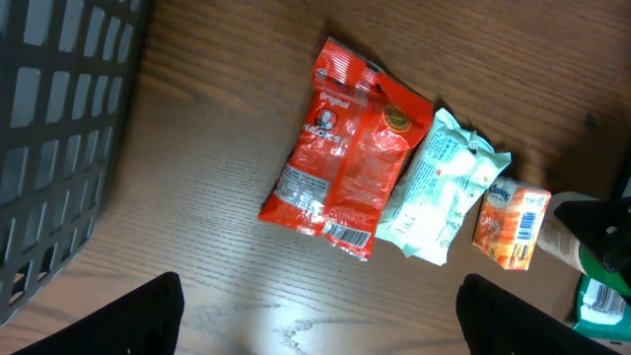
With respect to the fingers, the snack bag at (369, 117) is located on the right.
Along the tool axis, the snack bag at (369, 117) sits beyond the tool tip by 18 cm.
